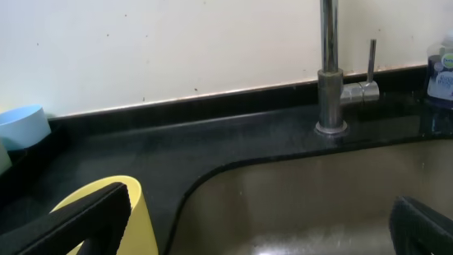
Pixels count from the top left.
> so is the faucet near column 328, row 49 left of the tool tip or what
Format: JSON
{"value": false}
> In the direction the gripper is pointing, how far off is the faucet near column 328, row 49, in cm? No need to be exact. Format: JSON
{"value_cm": 31}
